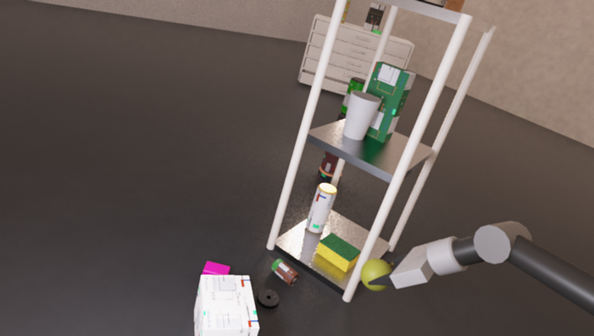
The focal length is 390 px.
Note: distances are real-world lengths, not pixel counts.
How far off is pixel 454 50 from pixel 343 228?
2.045 ft

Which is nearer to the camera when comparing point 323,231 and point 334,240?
point 334,240

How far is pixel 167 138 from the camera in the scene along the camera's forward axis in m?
1.384

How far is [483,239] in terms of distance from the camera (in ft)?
1.915

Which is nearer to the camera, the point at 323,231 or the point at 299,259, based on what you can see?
the point at 299,259

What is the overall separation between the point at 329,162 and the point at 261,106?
72.5cm

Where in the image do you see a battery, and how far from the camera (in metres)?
(285, 271), 0.887 metres

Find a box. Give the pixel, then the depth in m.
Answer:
[225, 306], 0.670 m

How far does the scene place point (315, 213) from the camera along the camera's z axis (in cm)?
104.6

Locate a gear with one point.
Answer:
(267, 299)

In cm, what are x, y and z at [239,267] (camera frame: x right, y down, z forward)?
(-13.2, 23.1, 90.2)

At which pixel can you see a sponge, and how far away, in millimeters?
(338,251), 960 millimeters

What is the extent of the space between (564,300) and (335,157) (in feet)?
2.630

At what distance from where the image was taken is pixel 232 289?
27.92 inches

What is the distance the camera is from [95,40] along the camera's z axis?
224.4 cm

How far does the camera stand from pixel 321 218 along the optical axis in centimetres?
104.8

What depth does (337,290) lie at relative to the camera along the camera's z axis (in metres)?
0.911

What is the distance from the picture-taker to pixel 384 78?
89.0 centimetres

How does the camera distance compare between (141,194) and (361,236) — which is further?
(361,236)

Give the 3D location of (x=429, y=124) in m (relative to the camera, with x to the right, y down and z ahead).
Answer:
(0.863, -0.280, 2.536)

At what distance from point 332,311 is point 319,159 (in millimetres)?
794
